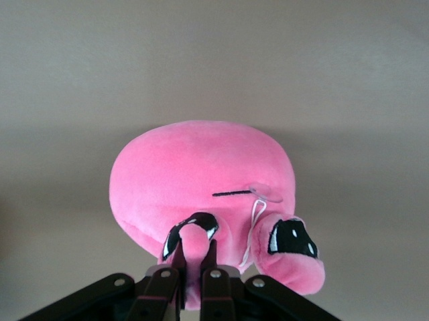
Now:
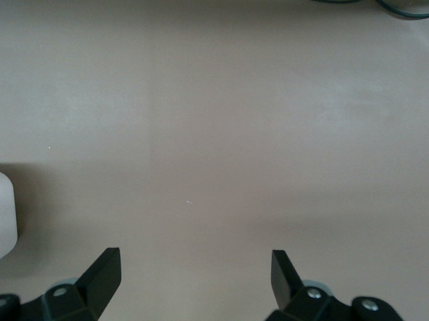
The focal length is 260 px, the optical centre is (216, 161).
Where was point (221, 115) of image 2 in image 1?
[271, 111]
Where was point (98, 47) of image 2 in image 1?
out of view
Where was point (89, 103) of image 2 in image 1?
[46, 82]
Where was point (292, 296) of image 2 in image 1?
on the gripper
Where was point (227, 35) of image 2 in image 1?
out of view
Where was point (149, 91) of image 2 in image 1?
[148, 64]
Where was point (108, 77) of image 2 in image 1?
[75, 36]
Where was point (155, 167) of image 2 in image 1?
hidden
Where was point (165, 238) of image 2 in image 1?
hidden
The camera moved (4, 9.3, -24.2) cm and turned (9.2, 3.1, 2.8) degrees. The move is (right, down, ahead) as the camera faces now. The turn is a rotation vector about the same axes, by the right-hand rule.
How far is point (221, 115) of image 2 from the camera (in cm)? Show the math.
Match in image 1: (271, 111)
Lens distortion: small
Without the rotation = (271, 111) rotated by (-9.2, -3.1, -2.8) degrees = (254, 151)
Disparity in y = 151 - 115 = 36 px
Pixels from centre = 151 - 161 = -10 px
Depth = (focal length * move down - pixels from centre * move ahead) / disparity = (260 * 9.3 - (-10) * (-24.2)) / 36 = (2418 - 242) / 36 = 2176 / 36 = 60.4 cm
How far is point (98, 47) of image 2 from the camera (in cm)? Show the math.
Match in image 1: out of view, so can't triangulate
Estimated depth ≈ 56.4 cm
